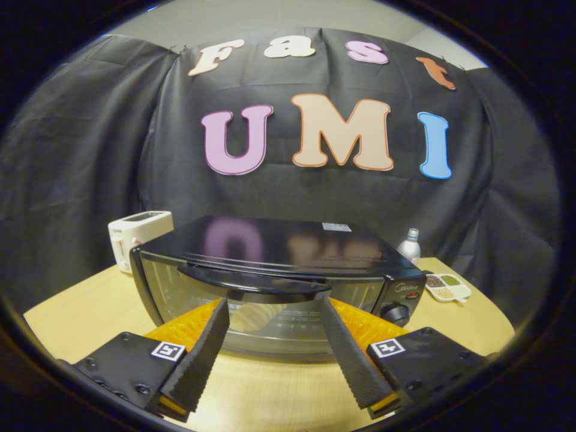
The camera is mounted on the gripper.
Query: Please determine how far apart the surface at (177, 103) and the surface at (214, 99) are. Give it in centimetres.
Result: That's roughly 20.6 cm.
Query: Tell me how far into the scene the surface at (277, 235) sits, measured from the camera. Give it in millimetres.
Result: Around 267 mm.
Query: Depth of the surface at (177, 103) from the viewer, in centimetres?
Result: Estimated at 65.7 cm.
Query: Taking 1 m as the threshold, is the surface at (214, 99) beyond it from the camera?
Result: No.
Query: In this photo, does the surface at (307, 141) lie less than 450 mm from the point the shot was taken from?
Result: No.
